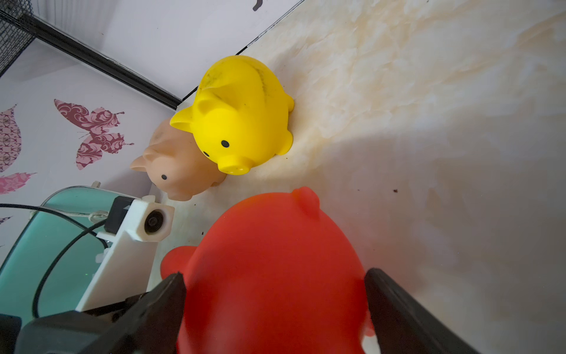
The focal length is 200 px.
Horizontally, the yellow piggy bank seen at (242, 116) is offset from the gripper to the left.
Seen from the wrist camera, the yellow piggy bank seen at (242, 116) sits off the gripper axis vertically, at 0.049 m up.
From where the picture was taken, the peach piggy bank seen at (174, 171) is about 0.258 m away.
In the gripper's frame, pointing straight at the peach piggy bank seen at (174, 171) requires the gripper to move down.
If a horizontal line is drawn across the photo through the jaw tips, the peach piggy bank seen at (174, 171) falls above it.
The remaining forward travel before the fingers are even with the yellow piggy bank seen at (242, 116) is 0.116 m.
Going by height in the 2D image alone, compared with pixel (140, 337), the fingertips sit higher.
